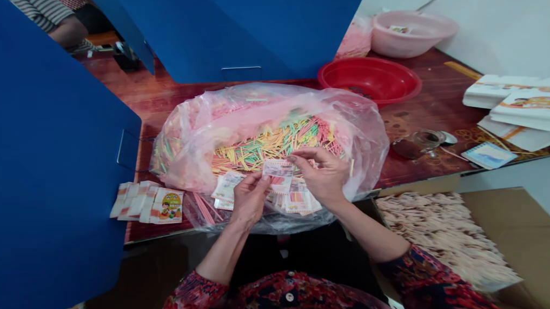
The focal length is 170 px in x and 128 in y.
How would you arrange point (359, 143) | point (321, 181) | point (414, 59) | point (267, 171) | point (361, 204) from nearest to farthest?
point (321, 181), point (267, 171), point (359, 143), point (361, 204), point (414, 59)

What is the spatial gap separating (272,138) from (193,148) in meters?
0.235

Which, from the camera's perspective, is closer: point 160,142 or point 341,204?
point 341,204

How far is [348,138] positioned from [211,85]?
0.594 meters

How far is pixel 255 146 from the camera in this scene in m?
0.501

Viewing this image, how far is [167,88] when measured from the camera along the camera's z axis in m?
0.674

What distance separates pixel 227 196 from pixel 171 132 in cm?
26.6

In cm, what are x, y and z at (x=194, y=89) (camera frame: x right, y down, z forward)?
(-32.8, -35.1, 68.3)

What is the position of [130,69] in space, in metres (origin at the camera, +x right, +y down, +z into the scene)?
(-0.628, -0.492, 0.710)

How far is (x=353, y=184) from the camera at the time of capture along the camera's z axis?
1.491 feet

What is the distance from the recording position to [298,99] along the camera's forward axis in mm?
450

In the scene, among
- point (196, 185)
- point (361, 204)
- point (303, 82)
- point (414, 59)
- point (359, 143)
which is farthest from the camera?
point (414, 59)

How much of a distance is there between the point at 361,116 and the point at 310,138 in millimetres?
149

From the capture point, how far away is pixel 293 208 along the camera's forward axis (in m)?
0.374

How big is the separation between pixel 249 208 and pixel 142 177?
1.198ft

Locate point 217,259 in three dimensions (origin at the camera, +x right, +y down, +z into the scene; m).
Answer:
(-0.094, 0.231, 0.251)

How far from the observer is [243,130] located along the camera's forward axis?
45.7cm

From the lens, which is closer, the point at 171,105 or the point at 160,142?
the point at 160,142

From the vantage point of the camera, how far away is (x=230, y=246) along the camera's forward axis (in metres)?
0.263

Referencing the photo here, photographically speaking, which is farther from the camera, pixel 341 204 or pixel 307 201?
pixel 307 201

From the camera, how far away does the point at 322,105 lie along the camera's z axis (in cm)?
50.6

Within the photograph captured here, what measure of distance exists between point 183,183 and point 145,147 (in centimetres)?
24.9

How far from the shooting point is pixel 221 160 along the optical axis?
0.450m
